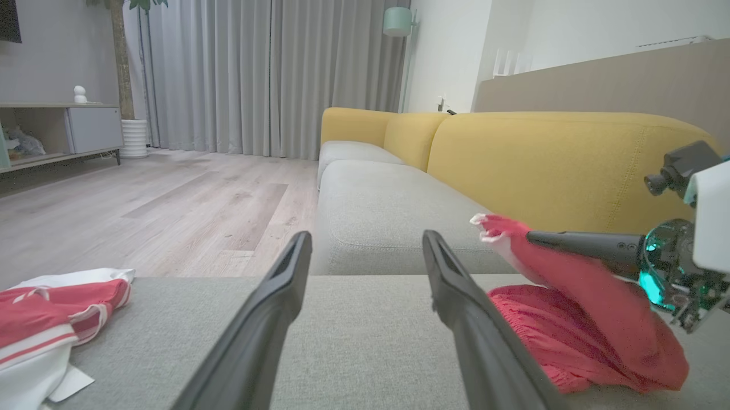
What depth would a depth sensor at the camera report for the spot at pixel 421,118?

1.82 m

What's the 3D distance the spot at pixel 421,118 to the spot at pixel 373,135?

1.02 m

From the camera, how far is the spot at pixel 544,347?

0.23 m

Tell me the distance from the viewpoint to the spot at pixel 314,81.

3.31 m

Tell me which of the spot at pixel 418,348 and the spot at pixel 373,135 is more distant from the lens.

the spot at pixel 373,135

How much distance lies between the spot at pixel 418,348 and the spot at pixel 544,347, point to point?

0.11 m

